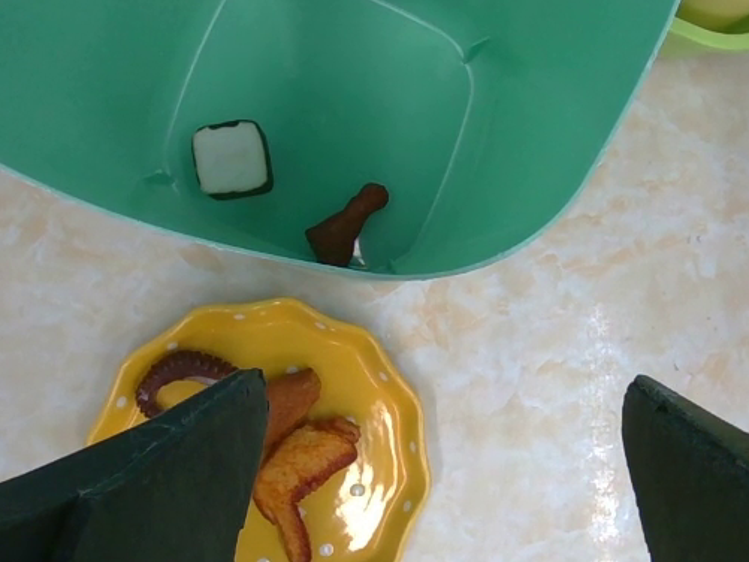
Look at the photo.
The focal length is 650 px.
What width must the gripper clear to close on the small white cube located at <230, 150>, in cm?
about 4.3 centimeters
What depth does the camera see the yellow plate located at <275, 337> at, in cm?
about 38.8 centimeters
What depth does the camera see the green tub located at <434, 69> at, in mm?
about 413 millimeters
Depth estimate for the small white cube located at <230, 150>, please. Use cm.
about 38.6 centimeters
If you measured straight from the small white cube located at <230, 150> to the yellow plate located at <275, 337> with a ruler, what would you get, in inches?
about 4.5 inches
